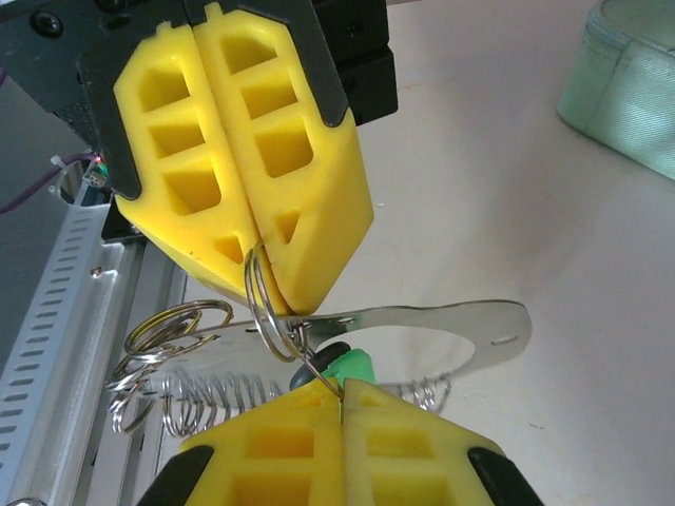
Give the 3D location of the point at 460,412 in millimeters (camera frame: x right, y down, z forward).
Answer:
(75, 96, 248)

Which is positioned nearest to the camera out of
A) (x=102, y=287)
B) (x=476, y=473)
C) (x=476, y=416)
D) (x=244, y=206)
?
(x=476, y=473)

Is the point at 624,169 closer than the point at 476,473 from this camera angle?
No

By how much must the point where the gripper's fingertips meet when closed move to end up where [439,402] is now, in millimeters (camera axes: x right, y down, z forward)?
(62, 58, 159)

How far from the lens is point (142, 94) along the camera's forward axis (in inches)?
3.45

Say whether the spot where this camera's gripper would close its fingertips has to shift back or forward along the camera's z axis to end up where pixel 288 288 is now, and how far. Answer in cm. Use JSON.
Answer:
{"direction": "back", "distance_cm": 1.7}

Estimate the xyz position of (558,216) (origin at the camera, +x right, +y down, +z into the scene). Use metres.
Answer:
(0.174, -0.028, 0.322)

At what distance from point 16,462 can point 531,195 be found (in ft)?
1.36

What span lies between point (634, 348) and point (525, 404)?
8.0 centimetres

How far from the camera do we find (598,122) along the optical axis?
0.35 metres

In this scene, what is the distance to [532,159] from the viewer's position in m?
0.36

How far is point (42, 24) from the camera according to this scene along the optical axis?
0.10 m

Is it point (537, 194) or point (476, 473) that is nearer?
point (476, 473)

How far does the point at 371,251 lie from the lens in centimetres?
32.6

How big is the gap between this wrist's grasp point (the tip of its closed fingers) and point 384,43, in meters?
0.11

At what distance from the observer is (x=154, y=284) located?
1.094 feet

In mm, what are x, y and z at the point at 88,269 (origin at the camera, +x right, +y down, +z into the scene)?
(-210, 14, 349)

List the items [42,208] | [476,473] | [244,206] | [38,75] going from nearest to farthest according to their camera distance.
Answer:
[476,473] → [244,206] → [38,75] → [42,208]

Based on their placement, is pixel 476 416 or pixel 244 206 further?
pixel 476 416

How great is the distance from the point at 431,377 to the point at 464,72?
0.34m

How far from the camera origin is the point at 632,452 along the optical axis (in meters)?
0.22

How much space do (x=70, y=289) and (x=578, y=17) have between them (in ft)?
2.00

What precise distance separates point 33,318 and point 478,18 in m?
0.57

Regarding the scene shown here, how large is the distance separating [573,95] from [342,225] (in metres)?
0.37

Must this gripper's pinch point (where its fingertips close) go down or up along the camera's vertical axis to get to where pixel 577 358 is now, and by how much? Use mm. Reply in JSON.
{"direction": "down", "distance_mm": 33}

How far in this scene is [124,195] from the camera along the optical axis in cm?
8.2

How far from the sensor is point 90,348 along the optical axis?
305 millimetres
